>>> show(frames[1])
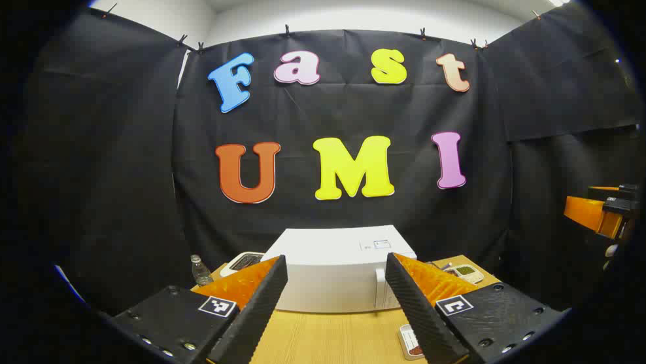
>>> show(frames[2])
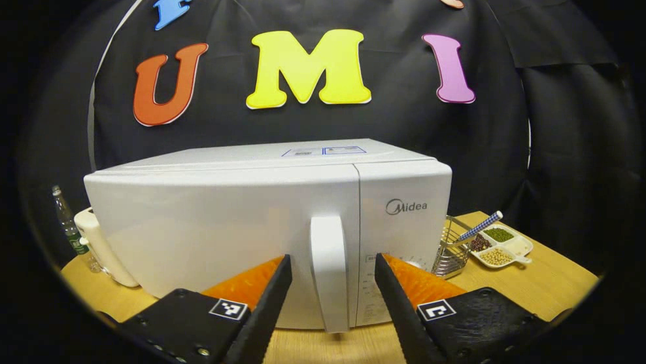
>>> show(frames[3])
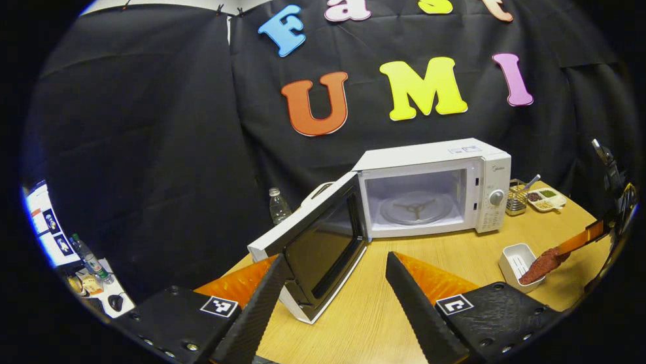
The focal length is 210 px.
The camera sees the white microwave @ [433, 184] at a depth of 25 in.
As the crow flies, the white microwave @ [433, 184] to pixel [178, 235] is 40 in.
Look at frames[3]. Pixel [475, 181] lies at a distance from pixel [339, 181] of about 13 in.
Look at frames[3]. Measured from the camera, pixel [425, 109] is 29 in away.
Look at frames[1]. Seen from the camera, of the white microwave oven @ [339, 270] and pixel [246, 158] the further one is pixel [246, 158].
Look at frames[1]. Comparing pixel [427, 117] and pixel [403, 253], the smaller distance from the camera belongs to pixel [403, 253].
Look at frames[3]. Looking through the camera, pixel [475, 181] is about 16 in away.
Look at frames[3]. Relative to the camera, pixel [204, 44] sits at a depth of 26 in.
